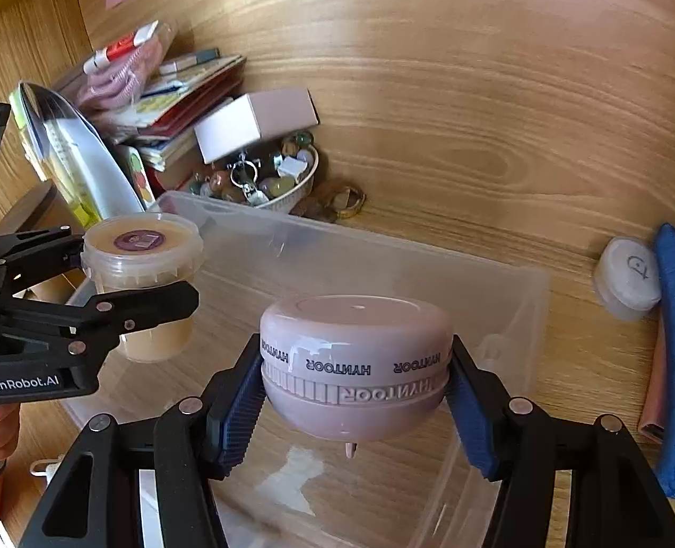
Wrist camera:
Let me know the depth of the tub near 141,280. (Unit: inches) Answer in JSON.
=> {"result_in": 5.0}
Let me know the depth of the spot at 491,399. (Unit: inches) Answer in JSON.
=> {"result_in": 2.9}
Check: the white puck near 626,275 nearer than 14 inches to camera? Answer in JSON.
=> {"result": true}
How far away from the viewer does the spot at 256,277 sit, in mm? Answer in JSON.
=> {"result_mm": 250}
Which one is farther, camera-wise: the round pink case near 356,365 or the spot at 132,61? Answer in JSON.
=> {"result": "spot at 132,61"}
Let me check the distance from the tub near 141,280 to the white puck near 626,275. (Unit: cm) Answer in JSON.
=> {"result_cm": 30.0}
